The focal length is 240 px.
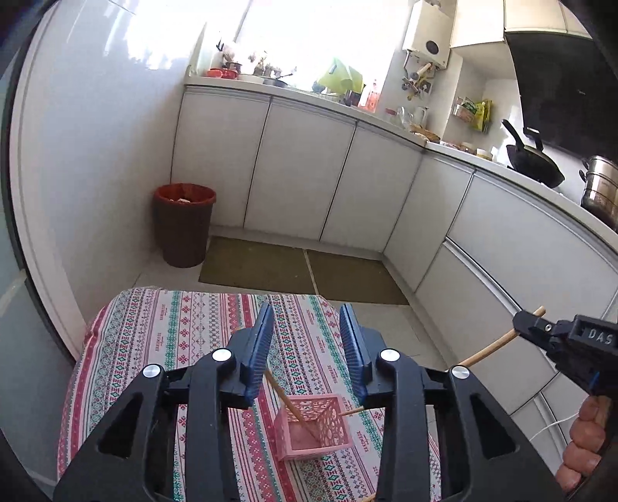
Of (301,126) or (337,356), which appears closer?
(337,356)

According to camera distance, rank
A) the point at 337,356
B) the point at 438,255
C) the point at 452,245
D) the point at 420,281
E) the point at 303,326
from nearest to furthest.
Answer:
the point at 337,356 < the point at 303,326 < the point at 452,245 < the point at 438,255 < the point at 420,281

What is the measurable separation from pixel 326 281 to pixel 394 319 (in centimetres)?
36.9

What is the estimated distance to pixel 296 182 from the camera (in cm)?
108.4

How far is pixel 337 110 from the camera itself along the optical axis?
917 mm

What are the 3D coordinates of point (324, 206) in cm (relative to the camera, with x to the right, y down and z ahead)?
(7.8, -22.9, 117.6)

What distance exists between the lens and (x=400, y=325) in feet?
3.21

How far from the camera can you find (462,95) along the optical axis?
110.2 centimetres

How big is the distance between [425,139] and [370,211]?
500 millimetres

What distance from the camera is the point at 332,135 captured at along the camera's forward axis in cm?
98.8

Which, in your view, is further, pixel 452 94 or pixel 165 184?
pixel 452 94

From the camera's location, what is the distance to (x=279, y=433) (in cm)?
23.2

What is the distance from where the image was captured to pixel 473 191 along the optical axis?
765 millimetres

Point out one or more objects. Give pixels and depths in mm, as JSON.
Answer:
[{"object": "pink basket", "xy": [316, 426], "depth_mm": 291}, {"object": "striped tablecloth", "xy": [155, 348], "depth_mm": 328}, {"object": "chopstick", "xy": [297, 415], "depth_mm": 234}, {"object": "red-lined bin", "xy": [184, 224], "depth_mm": 810}]

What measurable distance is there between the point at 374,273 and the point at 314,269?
1.182 ft

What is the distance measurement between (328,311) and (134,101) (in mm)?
791

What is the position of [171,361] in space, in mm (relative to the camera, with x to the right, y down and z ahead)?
(-231, 184, 321)

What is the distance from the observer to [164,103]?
0.63 metres
